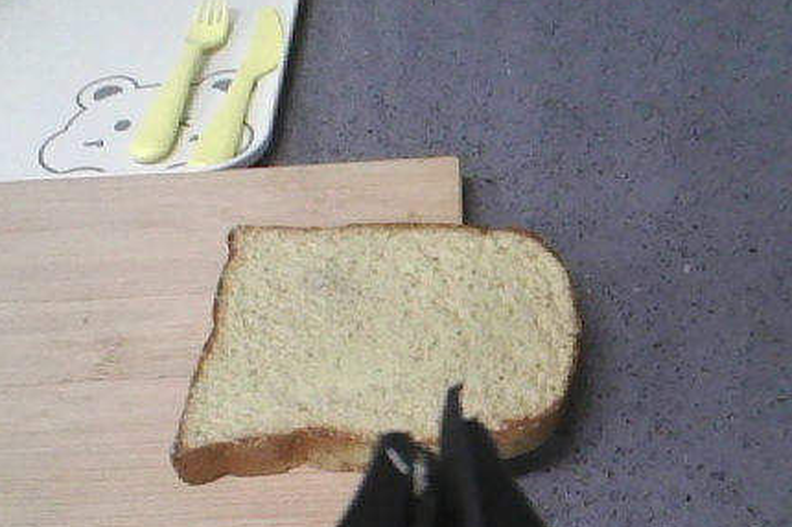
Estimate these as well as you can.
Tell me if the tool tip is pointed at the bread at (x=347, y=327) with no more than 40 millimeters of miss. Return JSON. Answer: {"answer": false}
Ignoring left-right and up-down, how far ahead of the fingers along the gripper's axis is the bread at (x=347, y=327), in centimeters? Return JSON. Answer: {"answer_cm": 21.3}
